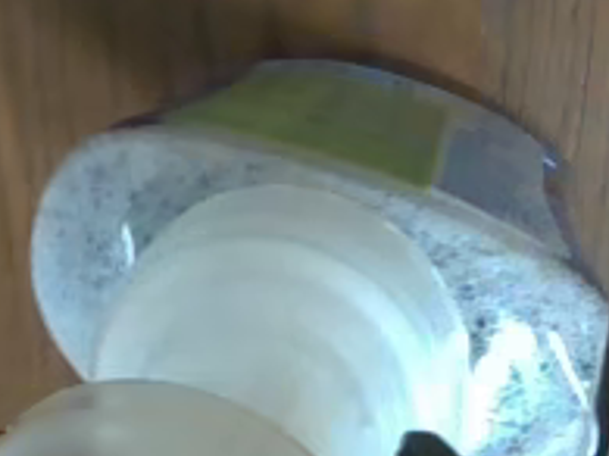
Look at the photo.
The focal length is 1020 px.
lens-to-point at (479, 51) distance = 22 cm
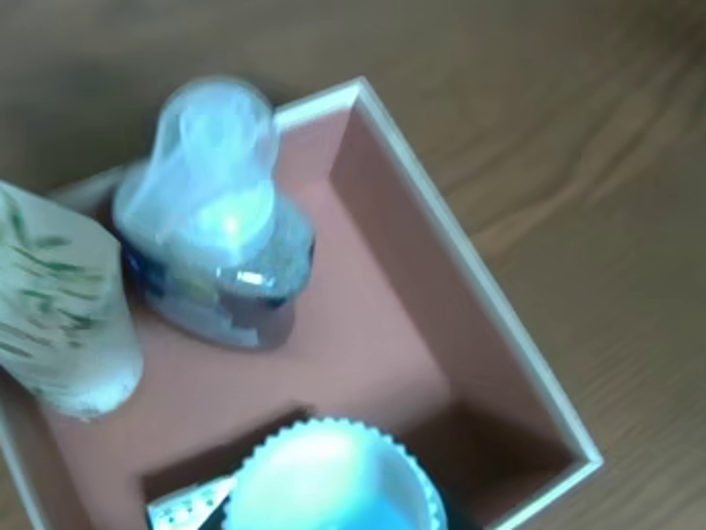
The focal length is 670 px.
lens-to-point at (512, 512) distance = 25 cm
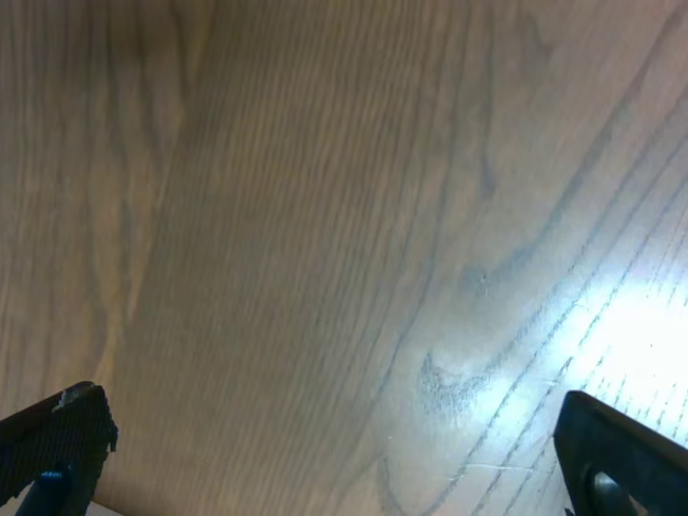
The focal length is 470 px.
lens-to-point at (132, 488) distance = 32 cm
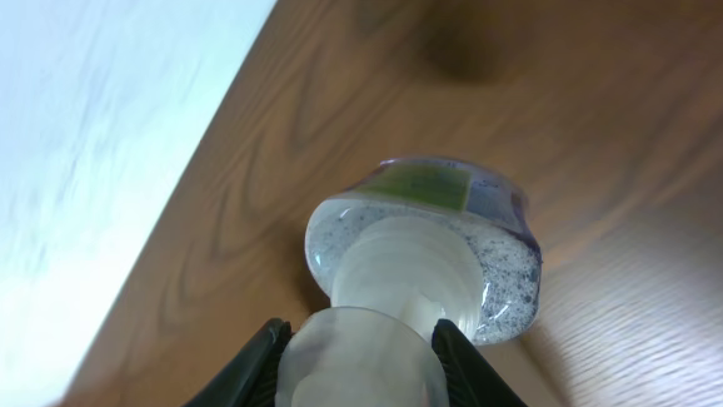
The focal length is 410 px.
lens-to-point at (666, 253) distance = 28 cm
